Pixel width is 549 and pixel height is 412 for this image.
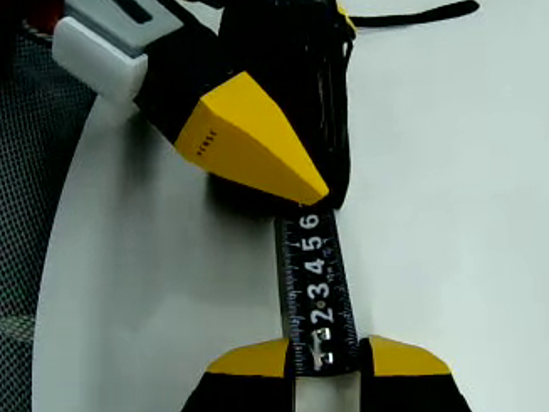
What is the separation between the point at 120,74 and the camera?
92 mm

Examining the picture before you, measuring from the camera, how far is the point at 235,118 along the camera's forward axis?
4.12 inches

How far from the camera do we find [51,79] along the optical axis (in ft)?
0.765

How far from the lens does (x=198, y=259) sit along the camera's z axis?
16.0 centimetres

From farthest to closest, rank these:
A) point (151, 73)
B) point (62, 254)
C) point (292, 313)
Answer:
point (62, 254)
point (292, 313)
point (151, 73)

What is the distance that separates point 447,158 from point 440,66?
71 mm

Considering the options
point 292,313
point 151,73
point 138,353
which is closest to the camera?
point 151,73

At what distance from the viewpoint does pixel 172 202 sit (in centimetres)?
17.7

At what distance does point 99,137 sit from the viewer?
21.0cm

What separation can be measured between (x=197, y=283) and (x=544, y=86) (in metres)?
0.232

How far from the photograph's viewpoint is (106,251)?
170 millimetres

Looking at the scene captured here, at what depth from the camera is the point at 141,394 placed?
135 millimetres

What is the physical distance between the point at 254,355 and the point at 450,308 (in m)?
0.084

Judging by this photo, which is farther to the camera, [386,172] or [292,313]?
[386,172]

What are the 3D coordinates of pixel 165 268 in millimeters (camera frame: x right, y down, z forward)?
(-52, 30, 161)

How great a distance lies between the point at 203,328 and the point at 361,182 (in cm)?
9.8

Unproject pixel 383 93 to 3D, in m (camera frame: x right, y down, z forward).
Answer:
(0.061, -0.063, 0.186)

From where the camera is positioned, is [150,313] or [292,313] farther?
[150,313]

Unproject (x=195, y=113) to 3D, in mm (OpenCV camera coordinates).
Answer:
(-24, -27, 102)

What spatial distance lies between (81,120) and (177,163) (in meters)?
0.130

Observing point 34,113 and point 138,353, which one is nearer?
point 138,353

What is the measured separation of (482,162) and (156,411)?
0.633 ft

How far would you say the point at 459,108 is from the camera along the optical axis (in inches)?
6.78
